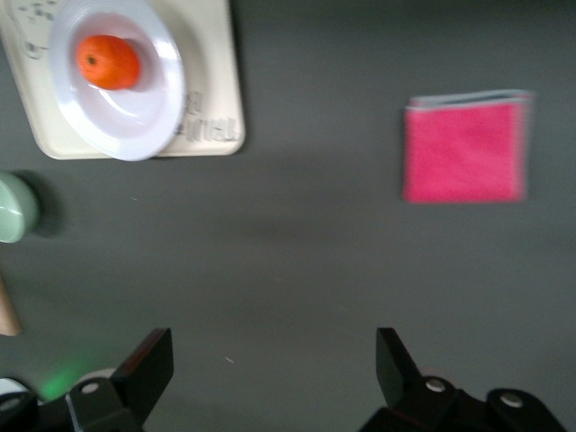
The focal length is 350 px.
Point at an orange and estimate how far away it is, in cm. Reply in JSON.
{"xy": [109, 61], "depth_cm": 43.5}
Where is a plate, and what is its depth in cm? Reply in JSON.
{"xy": [148, 121], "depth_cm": 51.2}
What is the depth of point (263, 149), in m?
0.479
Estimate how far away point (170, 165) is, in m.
0.534
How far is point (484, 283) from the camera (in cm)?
45.3
